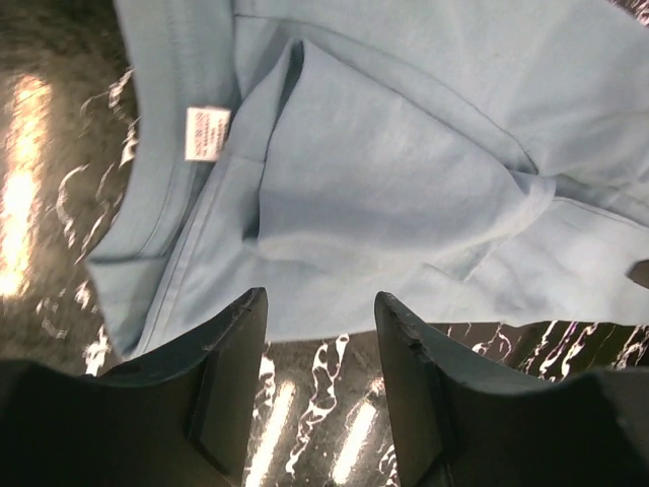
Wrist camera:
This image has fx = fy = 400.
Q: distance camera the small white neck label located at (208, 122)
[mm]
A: 187
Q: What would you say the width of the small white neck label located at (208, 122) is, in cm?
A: 1.8
